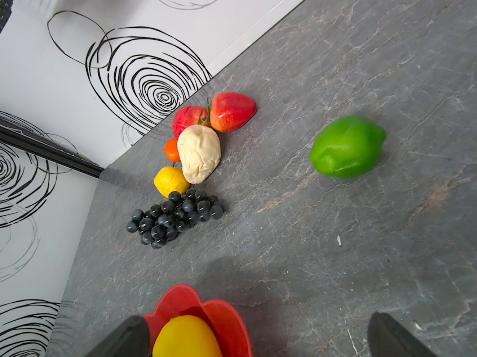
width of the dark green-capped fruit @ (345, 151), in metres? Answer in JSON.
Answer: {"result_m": 0.058}
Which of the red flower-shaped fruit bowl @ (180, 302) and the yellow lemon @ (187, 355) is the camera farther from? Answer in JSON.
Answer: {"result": "red flower-shaped fruit bowl"}
